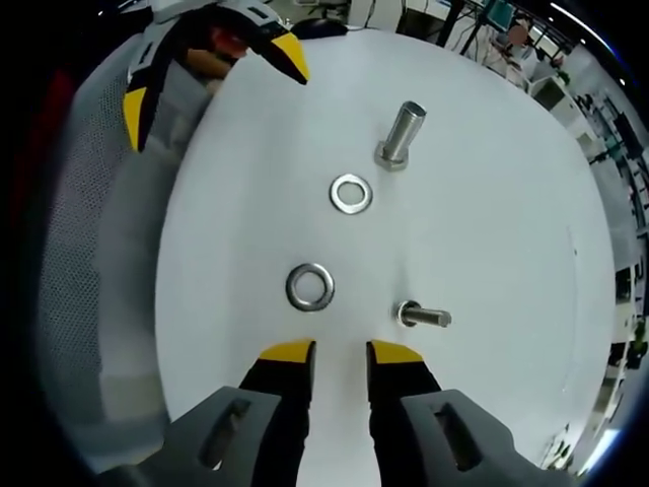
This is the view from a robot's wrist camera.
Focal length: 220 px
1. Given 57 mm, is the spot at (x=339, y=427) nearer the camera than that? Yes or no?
No.
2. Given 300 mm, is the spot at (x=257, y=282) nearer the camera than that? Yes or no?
Yes.
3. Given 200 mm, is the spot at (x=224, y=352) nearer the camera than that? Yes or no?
Yes.
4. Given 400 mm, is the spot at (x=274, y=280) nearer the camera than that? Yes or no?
Yes.
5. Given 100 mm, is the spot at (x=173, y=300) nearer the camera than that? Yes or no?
No.
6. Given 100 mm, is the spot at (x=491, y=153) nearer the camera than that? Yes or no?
No.
